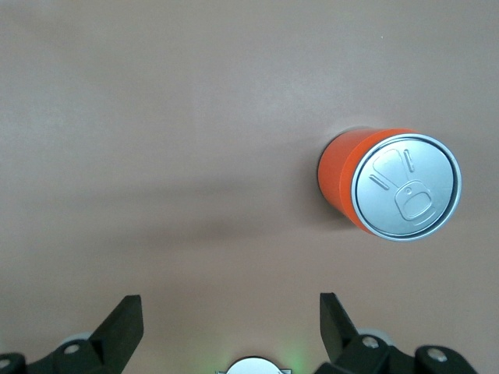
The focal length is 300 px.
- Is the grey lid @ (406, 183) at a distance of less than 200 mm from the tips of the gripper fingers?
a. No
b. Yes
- a
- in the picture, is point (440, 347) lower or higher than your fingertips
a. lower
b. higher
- a
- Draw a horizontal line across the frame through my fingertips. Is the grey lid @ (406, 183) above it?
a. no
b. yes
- b
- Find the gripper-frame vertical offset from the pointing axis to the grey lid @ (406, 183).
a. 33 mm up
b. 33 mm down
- a
